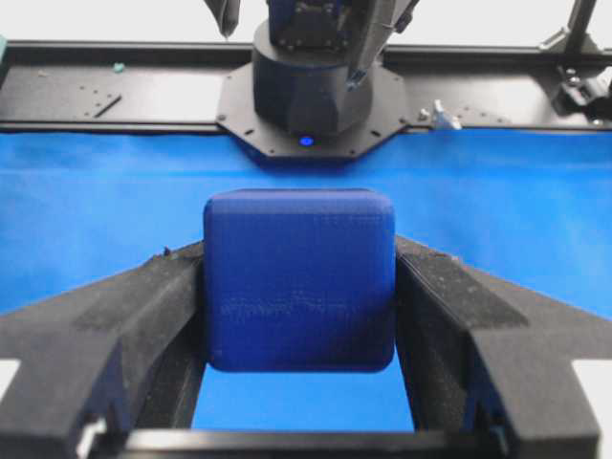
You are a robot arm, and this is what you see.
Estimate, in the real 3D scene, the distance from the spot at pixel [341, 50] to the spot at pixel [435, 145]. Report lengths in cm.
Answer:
approx. 13.4 cm
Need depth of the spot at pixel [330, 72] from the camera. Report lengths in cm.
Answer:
approx. 56.3 cm
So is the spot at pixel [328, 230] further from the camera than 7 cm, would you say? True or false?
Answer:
true
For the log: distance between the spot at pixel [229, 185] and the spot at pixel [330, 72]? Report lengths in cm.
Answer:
approx. 14.3 cm
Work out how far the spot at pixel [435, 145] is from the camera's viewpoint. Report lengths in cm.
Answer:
approx. 61.1 cm
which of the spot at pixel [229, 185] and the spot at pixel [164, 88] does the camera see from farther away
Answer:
the spot at pixel [164, 88]
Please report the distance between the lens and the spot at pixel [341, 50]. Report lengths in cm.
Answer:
approx. 57.7 cm
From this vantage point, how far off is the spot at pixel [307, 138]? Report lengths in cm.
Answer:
approx. 60.2 cm
